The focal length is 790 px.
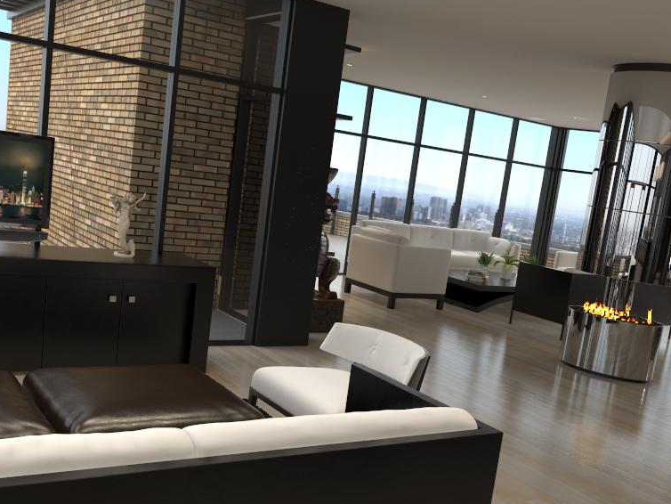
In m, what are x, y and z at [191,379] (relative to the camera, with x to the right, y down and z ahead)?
(-0.65, 0.58, 3.53)

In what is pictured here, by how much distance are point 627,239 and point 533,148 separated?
22.5ft

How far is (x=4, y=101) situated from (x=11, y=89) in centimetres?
9

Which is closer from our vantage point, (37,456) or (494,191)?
(37,456)

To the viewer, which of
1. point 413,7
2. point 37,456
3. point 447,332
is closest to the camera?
point 37,456

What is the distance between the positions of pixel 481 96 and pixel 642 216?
14.8ft

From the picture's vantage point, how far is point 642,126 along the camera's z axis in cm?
671

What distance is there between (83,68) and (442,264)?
16.9ft

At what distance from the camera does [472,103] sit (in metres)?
11.9

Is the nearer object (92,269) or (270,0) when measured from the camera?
(92,269)

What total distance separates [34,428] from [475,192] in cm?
1068

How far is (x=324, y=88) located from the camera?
6.35m

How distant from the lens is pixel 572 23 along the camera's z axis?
567cm

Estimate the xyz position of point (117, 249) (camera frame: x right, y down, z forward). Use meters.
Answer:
(-1.51, -0.01, 5.56)

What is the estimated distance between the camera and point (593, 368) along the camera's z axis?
6.94 meters

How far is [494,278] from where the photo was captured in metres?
10.6

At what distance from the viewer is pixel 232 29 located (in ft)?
19.6

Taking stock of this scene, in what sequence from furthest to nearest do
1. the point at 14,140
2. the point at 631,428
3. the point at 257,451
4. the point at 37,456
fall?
the point at 631,428 → the point at 14,140 → the point at 257,451 → the point at 37,456

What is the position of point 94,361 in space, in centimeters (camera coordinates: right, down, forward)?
(-154, 71, 507)

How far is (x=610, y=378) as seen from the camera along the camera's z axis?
688 centimetres

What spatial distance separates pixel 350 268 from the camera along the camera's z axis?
9808mm

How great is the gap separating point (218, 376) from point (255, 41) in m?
2.54

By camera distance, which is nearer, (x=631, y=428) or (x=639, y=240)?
(x=631, y=428)
